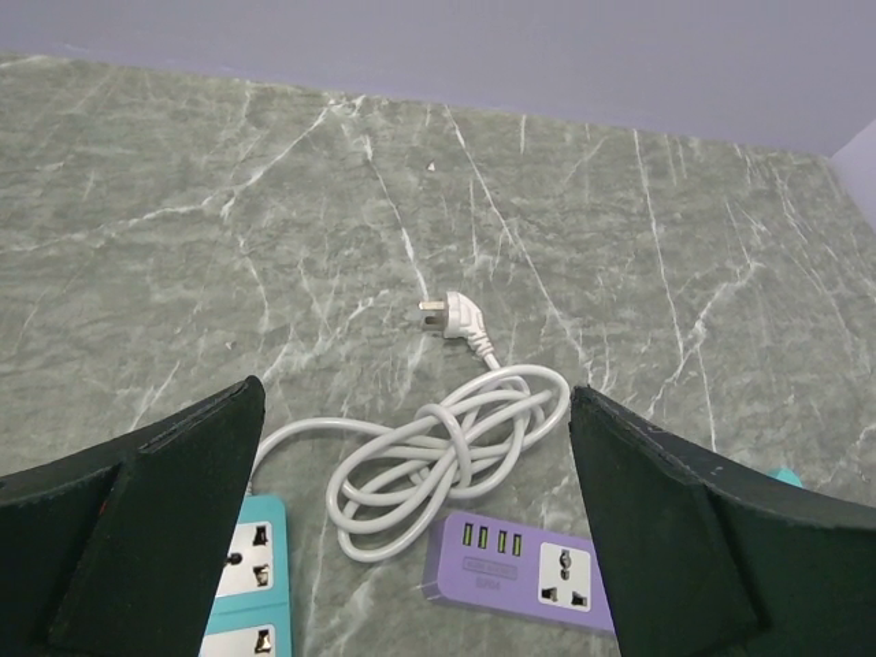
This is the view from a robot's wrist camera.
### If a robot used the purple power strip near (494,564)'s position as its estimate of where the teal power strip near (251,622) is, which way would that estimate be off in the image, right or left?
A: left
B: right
B

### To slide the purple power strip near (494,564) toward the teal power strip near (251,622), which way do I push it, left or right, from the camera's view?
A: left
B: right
A

